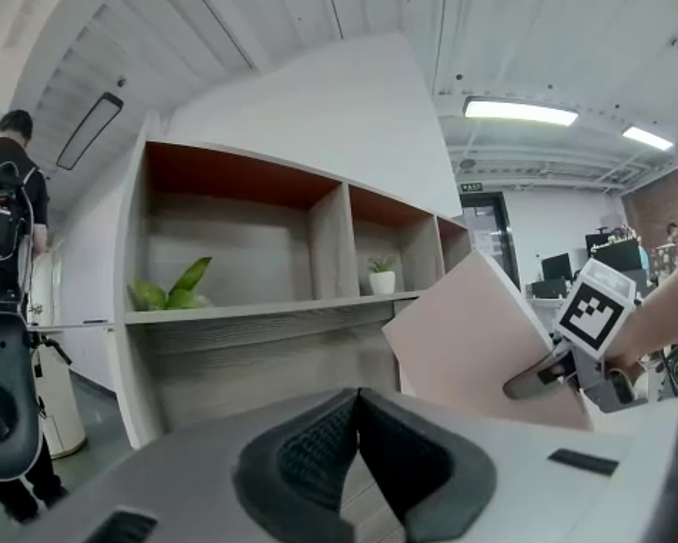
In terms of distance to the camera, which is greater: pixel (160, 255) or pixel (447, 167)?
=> pixel (447, 167)
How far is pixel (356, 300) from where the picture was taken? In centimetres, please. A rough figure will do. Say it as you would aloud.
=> thirty-four centimetres
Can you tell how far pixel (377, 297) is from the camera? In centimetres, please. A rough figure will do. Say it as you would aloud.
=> thirty-eight centimetres
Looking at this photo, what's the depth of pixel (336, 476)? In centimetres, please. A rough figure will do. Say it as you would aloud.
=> eight centimetres
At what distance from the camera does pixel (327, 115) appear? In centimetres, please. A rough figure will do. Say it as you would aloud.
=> one hundred three centimetres
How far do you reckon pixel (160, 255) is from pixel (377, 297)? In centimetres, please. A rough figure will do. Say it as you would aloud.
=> thirty-seven centimetres
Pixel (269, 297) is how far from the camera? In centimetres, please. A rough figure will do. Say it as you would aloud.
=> forty centimetres
